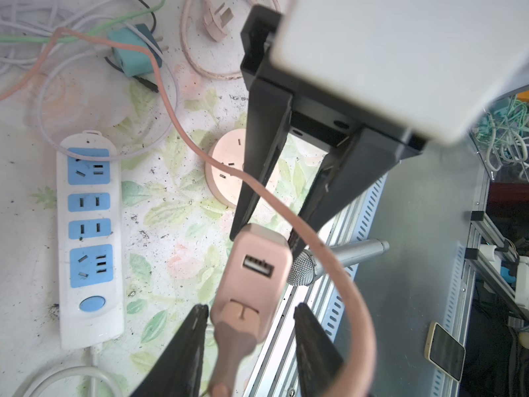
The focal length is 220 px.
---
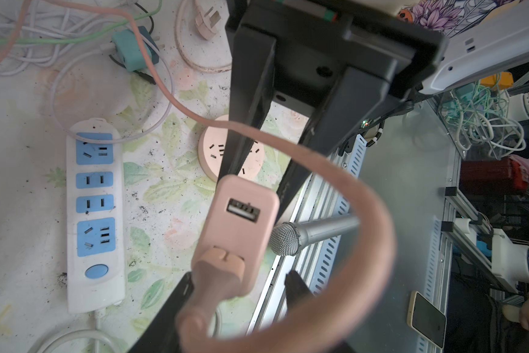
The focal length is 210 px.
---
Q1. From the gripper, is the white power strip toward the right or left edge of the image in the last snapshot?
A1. Left.

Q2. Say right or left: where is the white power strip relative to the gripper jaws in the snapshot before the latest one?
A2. Left.

